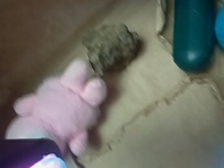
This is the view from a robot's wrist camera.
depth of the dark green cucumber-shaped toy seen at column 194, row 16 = 13.1 cm
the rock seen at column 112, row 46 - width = 3.3 cm
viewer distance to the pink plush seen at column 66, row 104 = 13.4 cm
